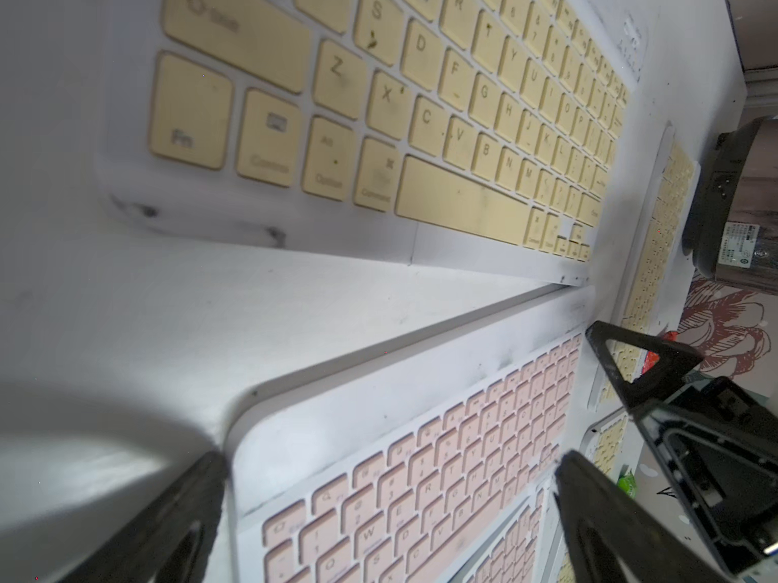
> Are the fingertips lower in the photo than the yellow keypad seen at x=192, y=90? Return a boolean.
True.
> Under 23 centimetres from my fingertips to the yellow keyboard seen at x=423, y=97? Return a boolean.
true
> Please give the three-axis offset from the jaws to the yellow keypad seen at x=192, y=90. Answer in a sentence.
Travel 4.1 centimetres to the left, 8.7 centimetres up and 1.7 centimetres forward.
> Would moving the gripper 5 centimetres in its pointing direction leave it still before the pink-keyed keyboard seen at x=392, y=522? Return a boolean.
false
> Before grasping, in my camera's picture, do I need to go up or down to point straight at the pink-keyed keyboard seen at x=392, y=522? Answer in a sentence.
Go down to aim at the pink-keyed keyboard seen at x=392, y=522.
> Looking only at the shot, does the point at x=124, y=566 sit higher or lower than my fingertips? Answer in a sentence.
In the shot, the point at x=124, y=566 appears lower than the fingertips.
